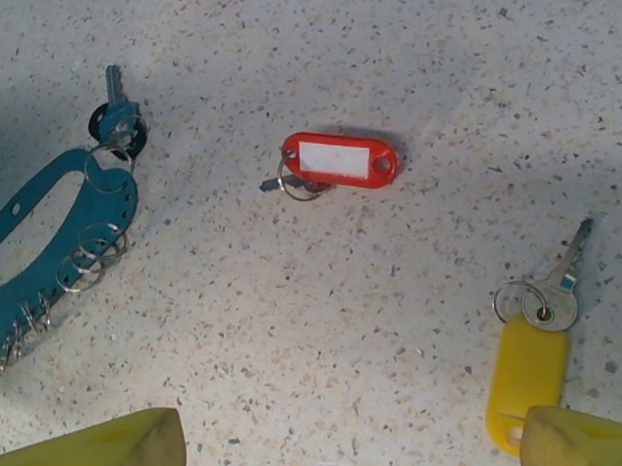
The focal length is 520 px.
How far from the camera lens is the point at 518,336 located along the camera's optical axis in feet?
0.58

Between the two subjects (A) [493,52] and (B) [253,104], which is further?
(B) [253,104]

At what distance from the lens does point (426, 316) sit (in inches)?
7.70

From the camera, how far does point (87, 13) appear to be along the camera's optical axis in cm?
33.9

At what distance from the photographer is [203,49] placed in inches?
11.18

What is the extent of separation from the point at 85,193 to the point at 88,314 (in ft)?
0.23

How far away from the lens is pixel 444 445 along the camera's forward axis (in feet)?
0.60

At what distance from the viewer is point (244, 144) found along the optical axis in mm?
255

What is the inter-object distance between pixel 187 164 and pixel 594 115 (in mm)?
187

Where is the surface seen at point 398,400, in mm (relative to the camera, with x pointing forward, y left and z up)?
(193, -33, -63)

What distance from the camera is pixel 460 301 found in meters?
0.19

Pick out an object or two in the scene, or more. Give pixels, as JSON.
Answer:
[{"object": "keyring", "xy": [109, 183]}]

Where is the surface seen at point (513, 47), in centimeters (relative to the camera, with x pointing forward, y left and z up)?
(20.5, -8.2, 7.5)

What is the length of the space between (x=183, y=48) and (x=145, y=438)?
253 mm

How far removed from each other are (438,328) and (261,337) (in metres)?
0.08

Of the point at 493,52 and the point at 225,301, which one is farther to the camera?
the point at 225,301

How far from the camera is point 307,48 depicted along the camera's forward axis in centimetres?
25.2

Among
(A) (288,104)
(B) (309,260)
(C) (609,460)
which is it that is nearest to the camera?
(C) (609,460)
